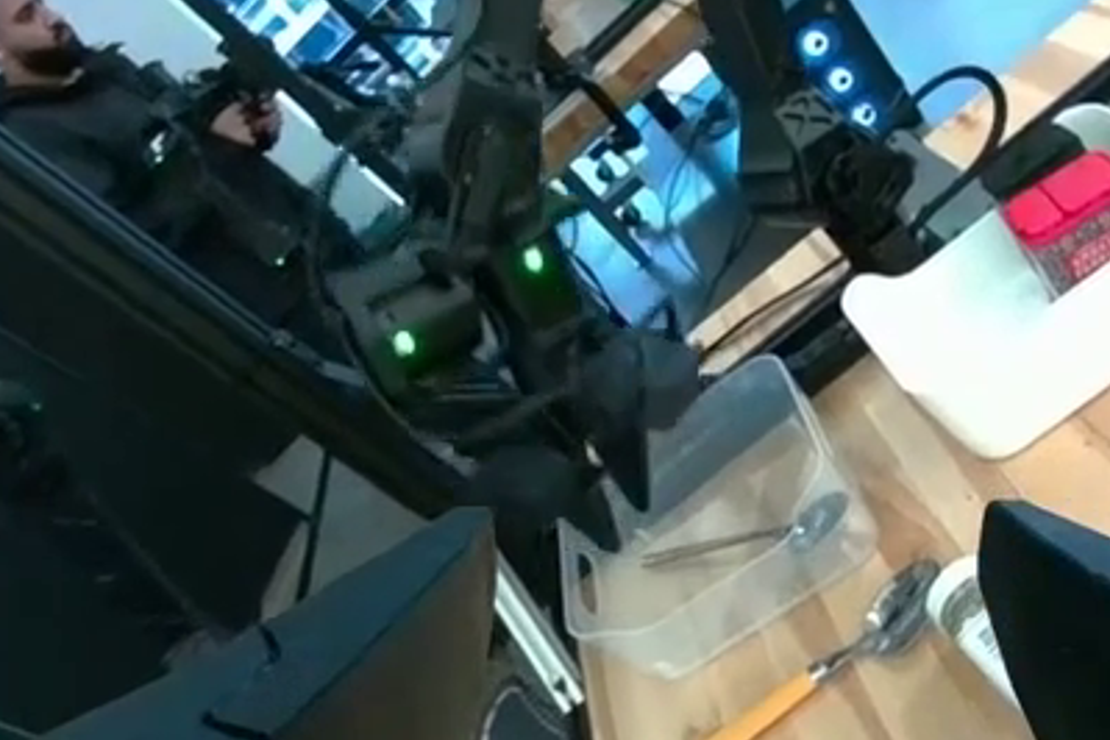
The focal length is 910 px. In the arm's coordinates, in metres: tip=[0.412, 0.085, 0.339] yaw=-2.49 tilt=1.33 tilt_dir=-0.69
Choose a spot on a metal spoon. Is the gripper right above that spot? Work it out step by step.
Metal spoon: at (894, 618)
Going straight down, the gripper lands: below the image
Error right in the image: about -0.136 m
Error up in the image: about 0.236 m
Image right, in the arm's axes = (cos(yaw), sin(yaw)) = (cos(-2.49), sin(-2.49)) = (-0.795, -0.606)
Image up, in the arm's axes = (-sin(yaw), cos(yaw)) = (0.606, -0.795)
Move = error right * image right + error up * image up = -0.136 * (-0.795, -0.606) + 0.236 * (0.606, -0.795) = (0.251, -0.105) m
Goal = tip + move = (0.412, 0.085) + (0.251, -0.105) = (0.663, -0.020) m
Distance to move = sqrt(0.251^2 + (-0.105)^2) = 0.272 m
Lined up (within 0.02 m)? 0.272 >= 0.02, so no
